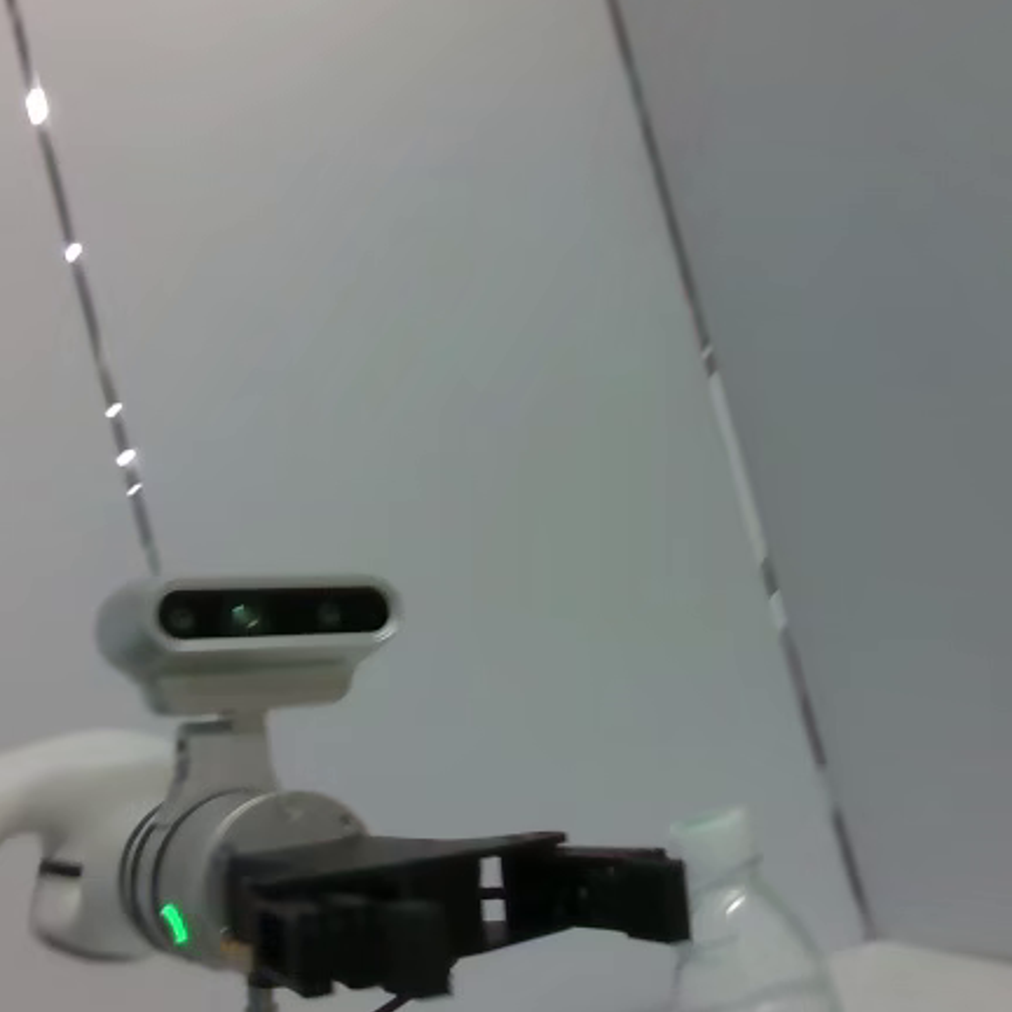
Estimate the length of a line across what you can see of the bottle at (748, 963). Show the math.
Physical span ≈ 5.2 cm
Edges: (677, 977), (817, 950)
Span in pixels = √((817 - 677)² + (977 - 950)²) = 143 px
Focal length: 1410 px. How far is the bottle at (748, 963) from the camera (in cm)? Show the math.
Distance = focal length × physical span / span in pixels = 1410 × 5.2 / 143 = 51.3 cm
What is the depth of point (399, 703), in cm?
91.1
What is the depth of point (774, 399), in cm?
97.1
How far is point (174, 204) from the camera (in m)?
0.915
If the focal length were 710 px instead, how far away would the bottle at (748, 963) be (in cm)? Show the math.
Distance = focal length × physical span / span in pixels = 710 × 5.2 / 143 = 25.8 cm
